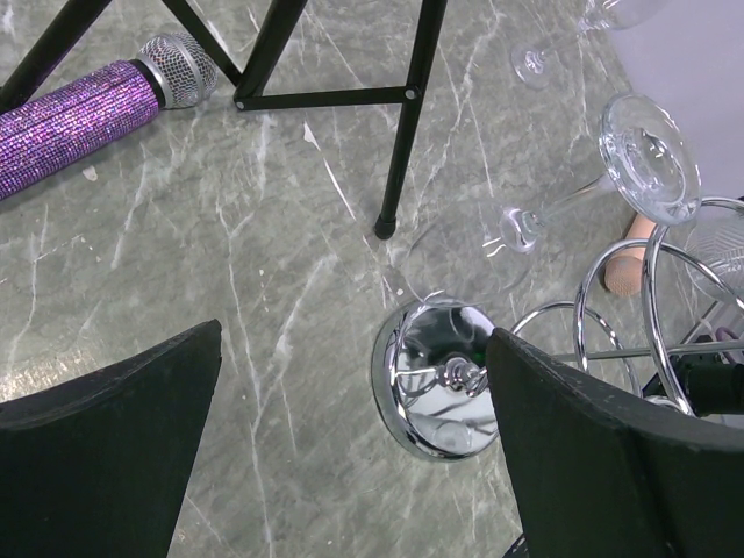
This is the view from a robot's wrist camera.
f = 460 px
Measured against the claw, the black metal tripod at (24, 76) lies left.
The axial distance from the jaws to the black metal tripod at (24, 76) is 6.8in.
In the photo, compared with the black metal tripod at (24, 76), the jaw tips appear lower.
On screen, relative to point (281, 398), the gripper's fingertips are higher.
